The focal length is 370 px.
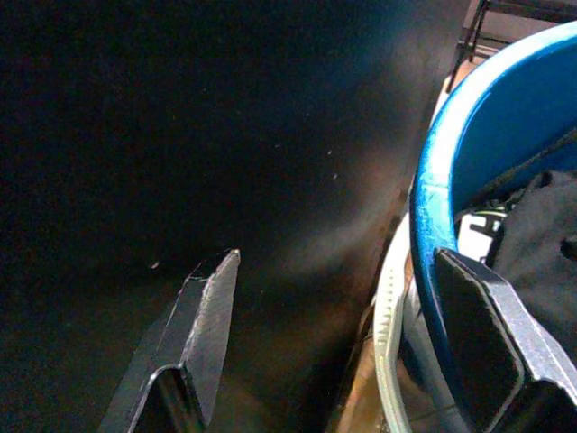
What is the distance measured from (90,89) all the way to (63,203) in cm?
2.5

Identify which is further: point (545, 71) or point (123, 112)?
point (545, 71)

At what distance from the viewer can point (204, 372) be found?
0.259 ft

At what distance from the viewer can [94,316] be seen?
9.7 centimetres

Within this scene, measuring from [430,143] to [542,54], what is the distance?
0.373 ft

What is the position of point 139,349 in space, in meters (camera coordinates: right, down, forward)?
(-0.031, 0.027, 0.074)

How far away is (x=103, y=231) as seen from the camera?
0.089 m

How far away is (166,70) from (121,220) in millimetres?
38

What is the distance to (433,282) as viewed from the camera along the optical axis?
4.75 inches

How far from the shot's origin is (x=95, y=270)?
9.2cm

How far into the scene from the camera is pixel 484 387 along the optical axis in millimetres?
79

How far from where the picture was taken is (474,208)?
0.298m

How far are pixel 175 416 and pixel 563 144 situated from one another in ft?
1.026

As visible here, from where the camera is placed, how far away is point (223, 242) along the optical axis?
123 millimetres

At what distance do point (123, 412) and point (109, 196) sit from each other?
0.047 meters

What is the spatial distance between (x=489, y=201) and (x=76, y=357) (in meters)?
0.283

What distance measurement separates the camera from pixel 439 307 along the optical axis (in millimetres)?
116

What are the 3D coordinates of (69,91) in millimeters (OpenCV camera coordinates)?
(-43, -24, 72)

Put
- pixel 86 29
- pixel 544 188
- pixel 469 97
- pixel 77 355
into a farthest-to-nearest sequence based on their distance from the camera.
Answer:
pixel 544 188 > pixel 469 97 > pixel 77 355 > pixel 86 29

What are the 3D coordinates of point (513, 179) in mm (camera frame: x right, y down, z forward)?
(173, -27, 285)

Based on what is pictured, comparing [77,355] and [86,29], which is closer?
[86,29]

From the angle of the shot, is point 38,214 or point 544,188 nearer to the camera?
point 38,214

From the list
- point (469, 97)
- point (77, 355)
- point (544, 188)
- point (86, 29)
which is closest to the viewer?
point (86, 29)
